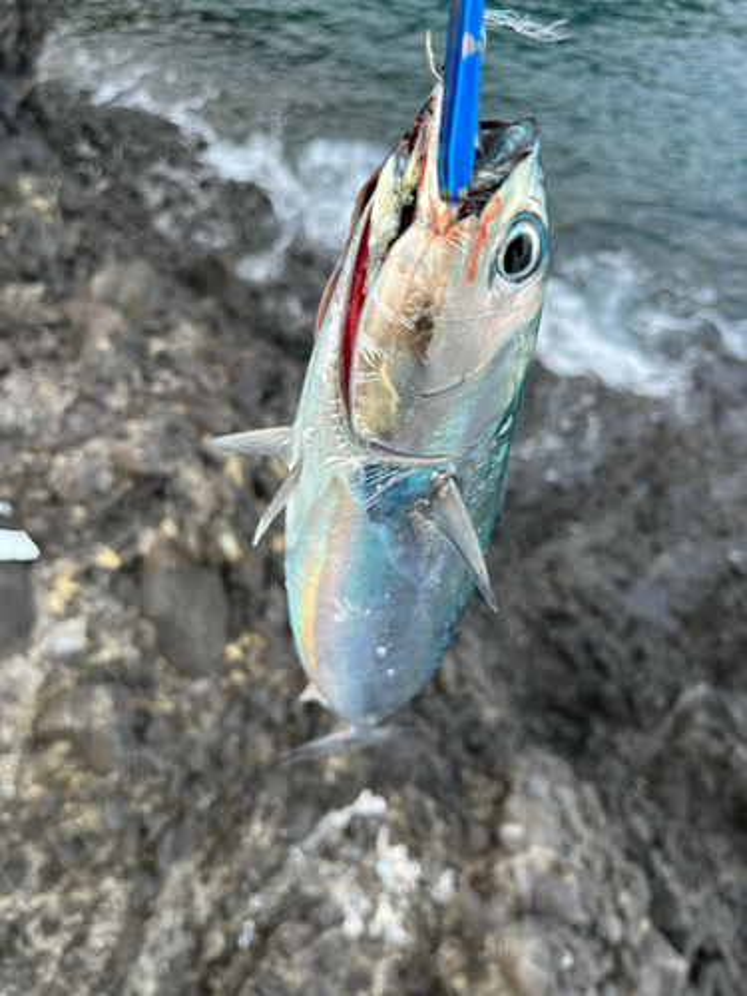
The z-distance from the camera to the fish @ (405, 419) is 293 mm.
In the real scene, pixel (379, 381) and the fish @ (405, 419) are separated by 21 mm, point to point.
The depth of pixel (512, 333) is 285 mm.
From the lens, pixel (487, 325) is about 275 mm away.
